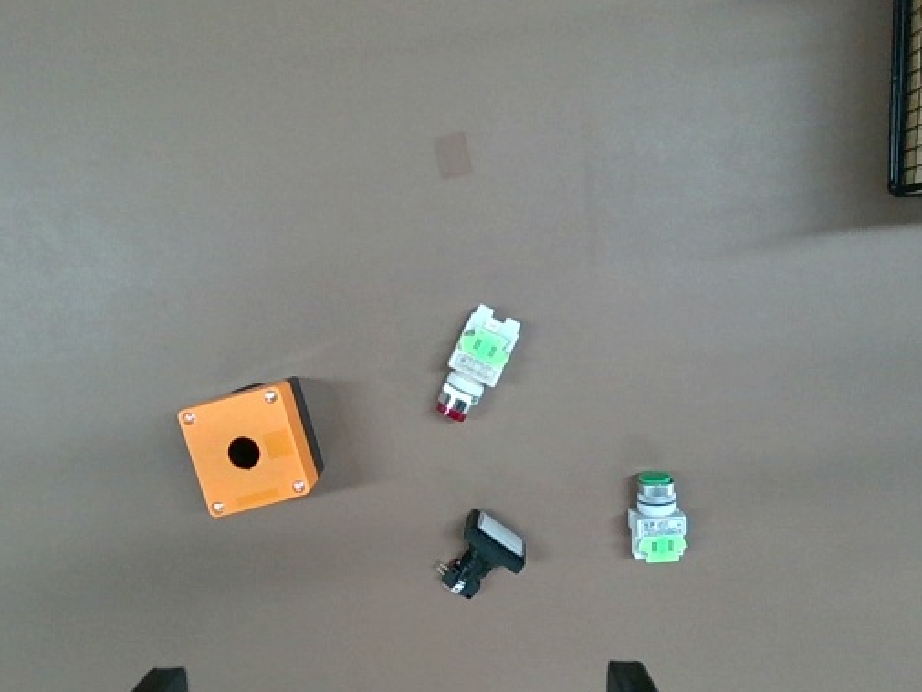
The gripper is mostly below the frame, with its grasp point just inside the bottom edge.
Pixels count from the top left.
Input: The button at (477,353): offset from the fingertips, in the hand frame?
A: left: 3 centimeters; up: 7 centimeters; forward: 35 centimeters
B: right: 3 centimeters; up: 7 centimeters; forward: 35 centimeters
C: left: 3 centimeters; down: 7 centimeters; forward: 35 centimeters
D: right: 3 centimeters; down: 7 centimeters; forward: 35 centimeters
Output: B
